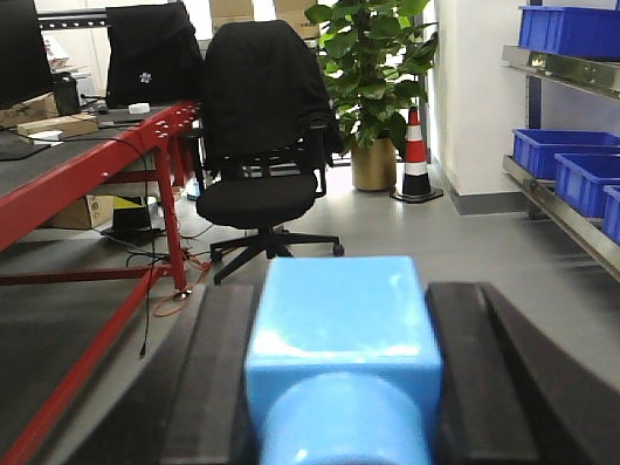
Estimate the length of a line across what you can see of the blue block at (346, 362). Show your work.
True size ≈ 2.8 cm
Opposite edges: (246, 362), (441, 362)
Size in pixels = 441 − 246 = 195 px
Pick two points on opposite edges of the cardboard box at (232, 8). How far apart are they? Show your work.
True size ≈ 22.1 cm
Opposite edges: (211, 12), (251, 5)
Size in pixels = √((251 − 211)² + (12 − 5)²) = 41 px
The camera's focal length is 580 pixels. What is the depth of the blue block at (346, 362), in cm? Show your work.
Depth = focal length × true size ÷ size in pixels = 580 × 2.8 ÷ 195 = 8.3 cm
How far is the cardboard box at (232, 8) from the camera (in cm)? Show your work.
Depth = focal length × true size ÷ size in pixels = 580 × 22.1 ÷ 41 = 312.6 cm
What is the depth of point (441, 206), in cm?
308.9
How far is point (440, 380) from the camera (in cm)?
8.4
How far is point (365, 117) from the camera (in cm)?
318.6
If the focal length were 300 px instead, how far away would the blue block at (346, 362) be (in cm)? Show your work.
Depth = focal length × true size ÷ size in pixels = 300 × 2.8 ÷ 195 = 4.3 cm
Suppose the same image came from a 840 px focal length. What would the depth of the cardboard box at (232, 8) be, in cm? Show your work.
Depth = focal length × true size ÷ size in pixels = 840 × 22.1 ÷ 41 = 452.8 cm
